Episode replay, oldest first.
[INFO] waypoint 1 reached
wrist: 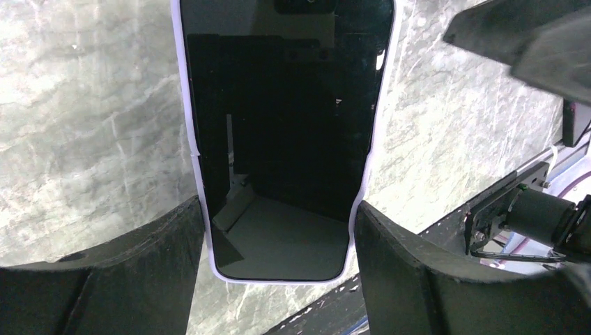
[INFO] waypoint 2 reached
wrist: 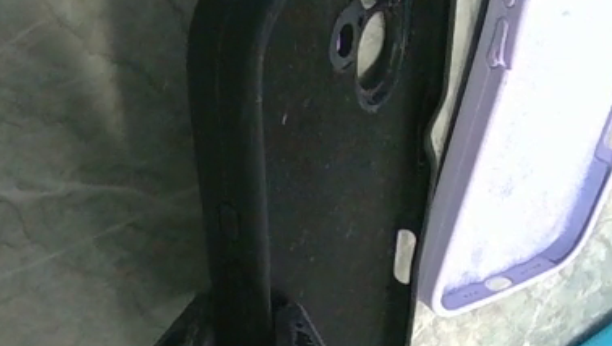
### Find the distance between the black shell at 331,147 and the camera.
Around 15.0 cm.

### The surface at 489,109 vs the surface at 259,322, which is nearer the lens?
The surface at 259,322.

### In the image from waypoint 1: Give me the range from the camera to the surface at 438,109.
Around 27.1 cm.

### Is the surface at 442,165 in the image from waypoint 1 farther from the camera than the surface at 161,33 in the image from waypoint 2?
Yes.

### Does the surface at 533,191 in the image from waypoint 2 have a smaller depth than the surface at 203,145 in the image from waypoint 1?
No.

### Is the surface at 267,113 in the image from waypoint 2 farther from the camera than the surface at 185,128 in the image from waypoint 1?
No.

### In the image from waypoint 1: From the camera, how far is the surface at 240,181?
Around 13.0 cm.

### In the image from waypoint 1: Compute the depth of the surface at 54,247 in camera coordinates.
Around 14.1 cm.

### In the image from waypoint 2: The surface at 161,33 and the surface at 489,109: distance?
Around 8.8 cm.

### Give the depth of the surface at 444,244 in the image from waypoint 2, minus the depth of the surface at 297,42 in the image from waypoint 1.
9.2 cm.

